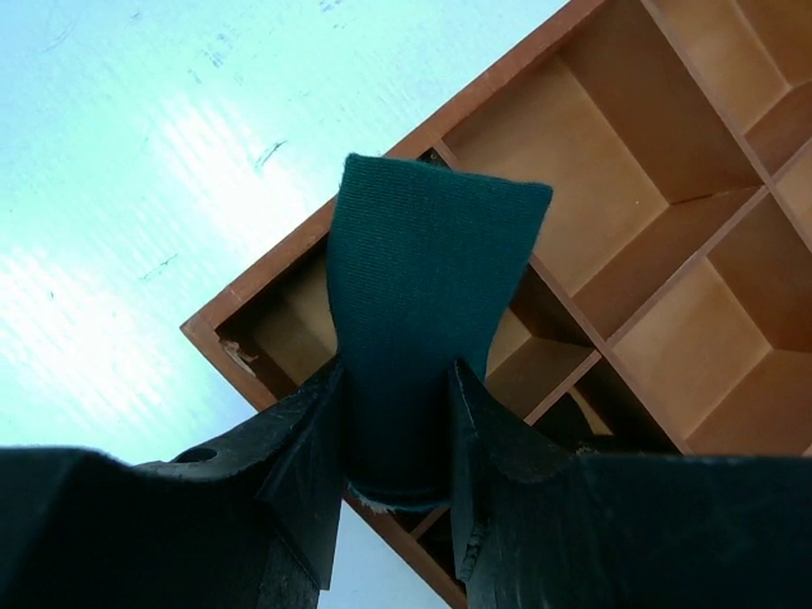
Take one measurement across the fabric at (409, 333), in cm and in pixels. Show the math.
Actual size ≈ 8.8 cm
Opposite edges: (369, 499), (450, 171)
Apparent size = √((450 − 369)² + (499 − 171)²) = 338 px
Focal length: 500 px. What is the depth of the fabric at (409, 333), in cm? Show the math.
Depth = focal length × actual size ÷ apparent size = 500 × 8.8 ÷ 338 = 13.0 cm
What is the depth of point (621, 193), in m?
0.20
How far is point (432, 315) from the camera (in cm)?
12.7
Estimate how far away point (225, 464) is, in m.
0.07
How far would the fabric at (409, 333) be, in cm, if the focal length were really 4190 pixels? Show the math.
Depth = focal length × actual size ÷ apparent size = 4190 × 8.8 ÷ 338 = 109.1 cm
